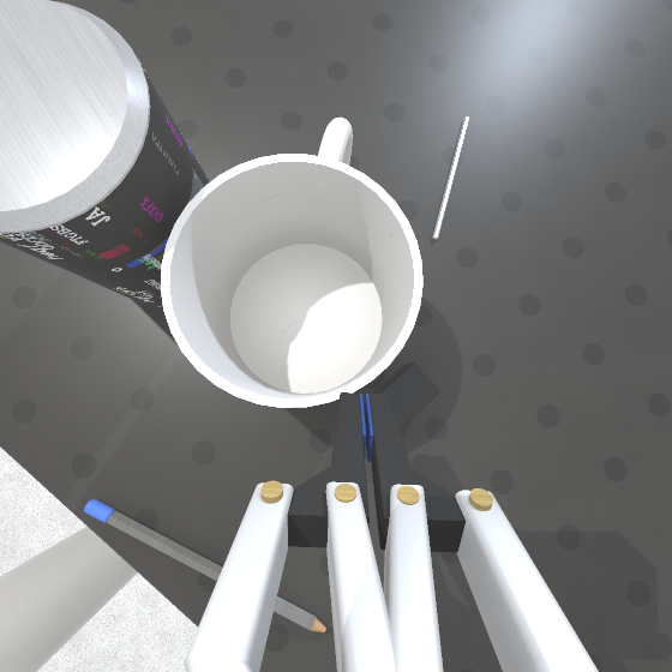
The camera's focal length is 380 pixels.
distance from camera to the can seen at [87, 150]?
10.4 centimetres

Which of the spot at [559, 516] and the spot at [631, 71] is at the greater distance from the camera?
the spot at [631, 71]

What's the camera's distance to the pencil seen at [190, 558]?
18.7 centimetres

